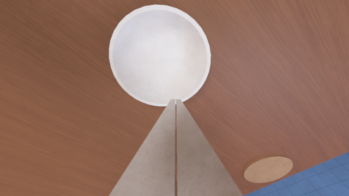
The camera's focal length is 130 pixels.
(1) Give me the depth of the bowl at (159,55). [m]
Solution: I'd say 0.135 meters.
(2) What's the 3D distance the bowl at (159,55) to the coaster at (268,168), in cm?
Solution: 28.4 centimeters or so.
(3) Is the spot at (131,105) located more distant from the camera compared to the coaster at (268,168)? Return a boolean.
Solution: False
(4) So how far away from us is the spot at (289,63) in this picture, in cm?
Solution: Around 14.6 centimeters.
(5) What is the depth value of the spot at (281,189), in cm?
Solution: Around 38.9 centimeters.
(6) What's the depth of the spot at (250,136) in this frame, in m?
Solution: The depth is 0.207 meters.
